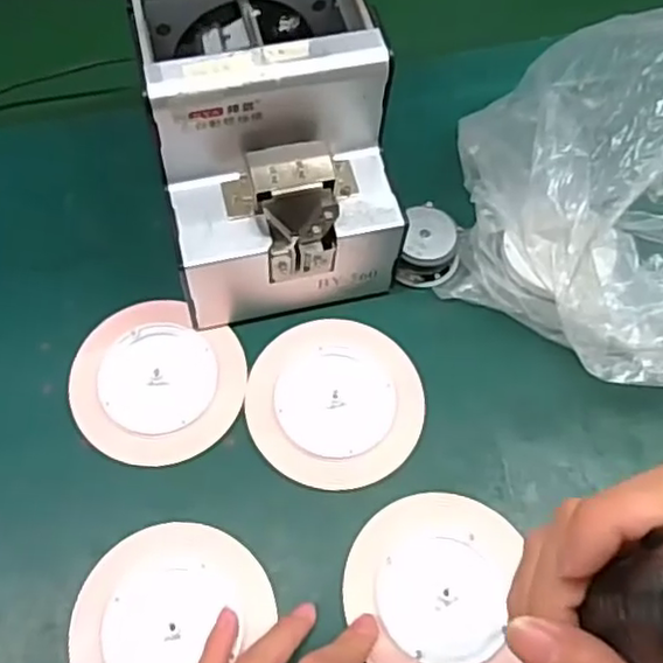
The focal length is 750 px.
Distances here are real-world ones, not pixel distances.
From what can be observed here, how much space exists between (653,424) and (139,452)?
0.299 m

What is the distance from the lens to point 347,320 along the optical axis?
45.8cm

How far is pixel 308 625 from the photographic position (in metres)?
0.382

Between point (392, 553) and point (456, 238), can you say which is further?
point (456, 238)

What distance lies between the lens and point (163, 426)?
1.404 ft

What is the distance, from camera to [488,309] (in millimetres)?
472

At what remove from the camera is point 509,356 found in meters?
0.456

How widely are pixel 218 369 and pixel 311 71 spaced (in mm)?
180

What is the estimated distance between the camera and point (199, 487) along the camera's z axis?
0.419 metres

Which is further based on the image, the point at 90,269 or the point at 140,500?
the point at 90,269

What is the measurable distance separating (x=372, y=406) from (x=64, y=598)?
7.62 inches

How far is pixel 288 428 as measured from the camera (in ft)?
1.404

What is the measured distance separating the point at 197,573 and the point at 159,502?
45mm

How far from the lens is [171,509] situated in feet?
1.357

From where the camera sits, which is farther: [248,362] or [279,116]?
[248,362]

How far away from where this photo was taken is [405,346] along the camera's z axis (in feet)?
1.494

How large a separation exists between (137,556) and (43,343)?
14.2 centimetres

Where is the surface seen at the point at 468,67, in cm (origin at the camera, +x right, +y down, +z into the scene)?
(10.0, -19.5, 54.4)

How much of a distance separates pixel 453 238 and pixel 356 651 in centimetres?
24.2

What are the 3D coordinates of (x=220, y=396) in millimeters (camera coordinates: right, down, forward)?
(-66, 37, 437)

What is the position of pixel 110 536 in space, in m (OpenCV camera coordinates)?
(-0.120, 0.110, 0.404)
